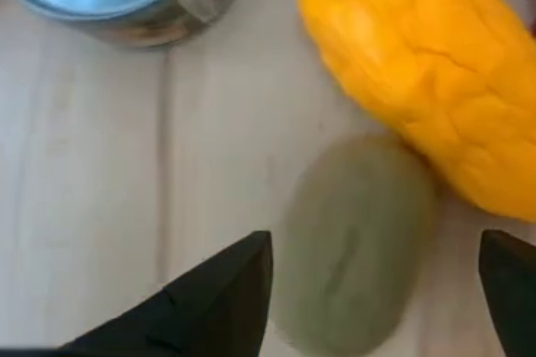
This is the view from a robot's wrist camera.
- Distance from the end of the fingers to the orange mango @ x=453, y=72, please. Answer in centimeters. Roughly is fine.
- 5 centimeters
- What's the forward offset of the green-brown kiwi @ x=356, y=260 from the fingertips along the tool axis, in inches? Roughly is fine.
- 1 inch
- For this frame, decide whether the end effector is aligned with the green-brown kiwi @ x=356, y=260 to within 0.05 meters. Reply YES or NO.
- YES
